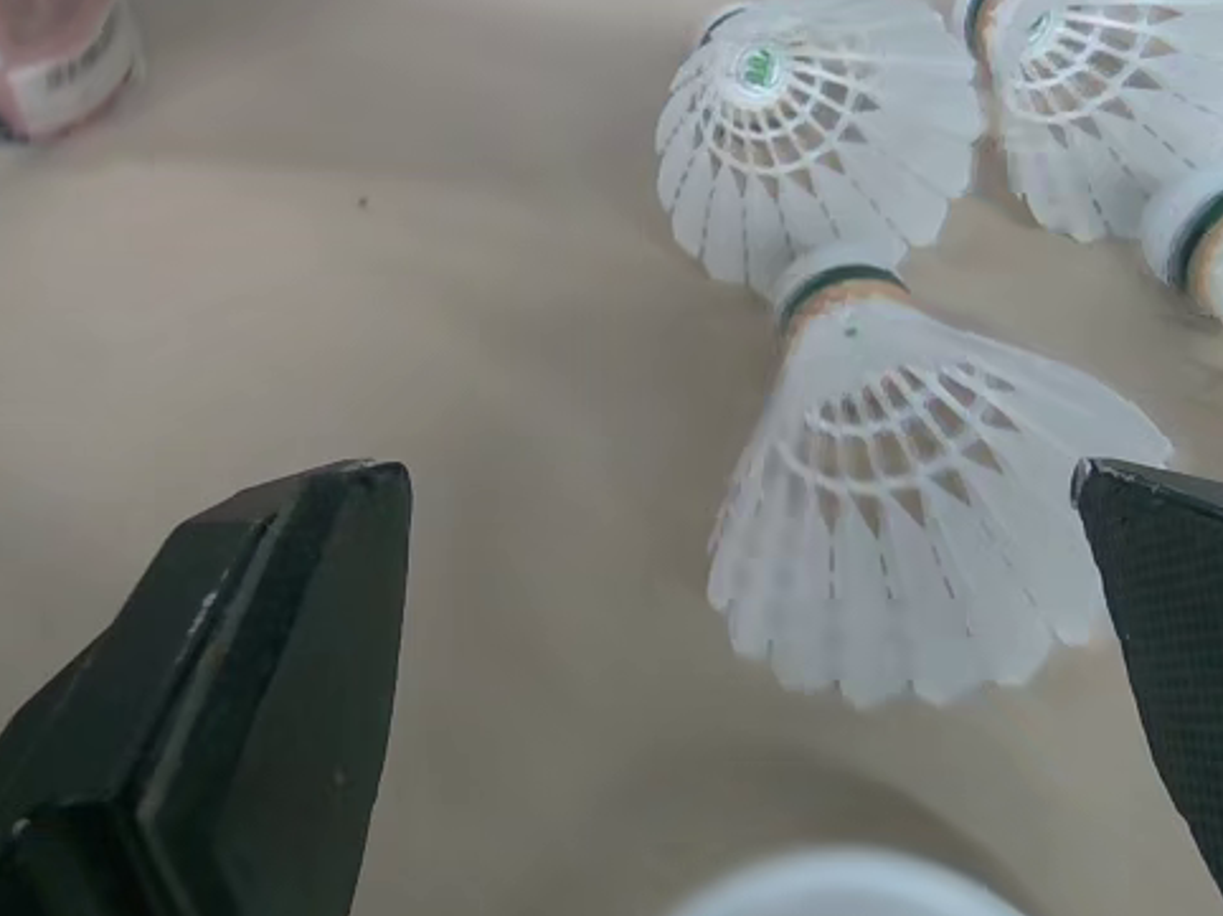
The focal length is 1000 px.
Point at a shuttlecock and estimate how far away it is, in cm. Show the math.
Pixel: (899, 549)
Edge pixels: (847, 696), (985, 338)
Apparent size = √((985 − 847)² + (696 − 338)²) = 384 px
Physical size ≈ 5.8 cm
Depth = focal length × physical size ÷ apparent size = 1000 × 5.8 ÷ 384 = 15.1 cm
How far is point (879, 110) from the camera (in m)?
0.198
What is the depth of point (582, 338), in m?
0.197
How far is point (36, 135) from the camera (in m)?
0.258
